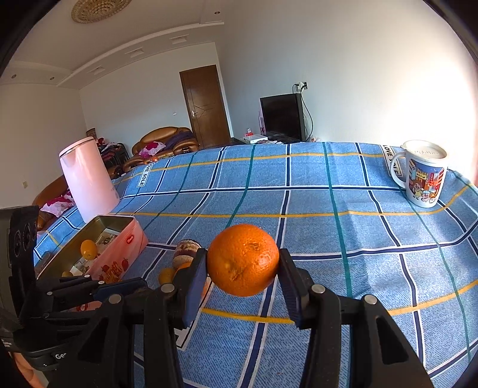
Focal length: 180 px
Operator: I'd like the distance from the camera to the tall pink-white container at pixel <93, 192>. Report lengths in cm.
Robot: around 36.5 cm
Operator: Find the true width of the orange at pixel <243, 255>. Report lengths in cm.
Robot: around 4.3 cm
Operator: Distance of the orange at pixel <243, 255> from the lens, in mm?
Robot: around 99 mm
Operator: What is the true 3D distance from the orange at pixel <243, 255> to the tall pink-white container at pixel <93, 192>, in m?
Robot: around 0.473 m
